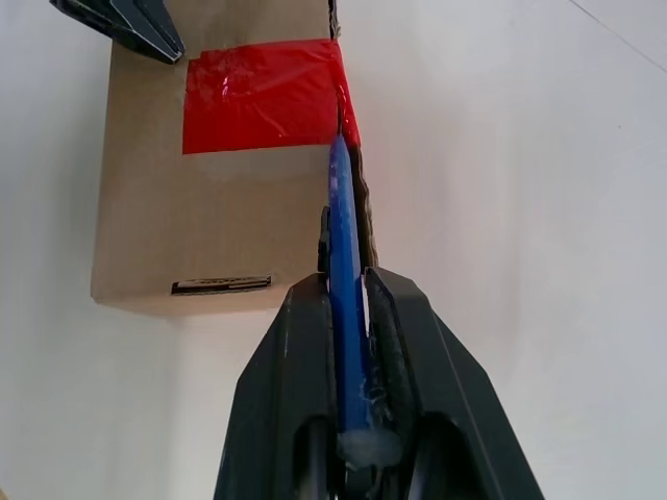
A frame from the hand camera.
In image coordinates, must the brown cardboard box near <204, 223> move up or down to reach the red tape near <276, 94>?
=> Up
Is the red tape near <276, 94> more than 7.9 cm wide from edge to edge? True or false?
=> False
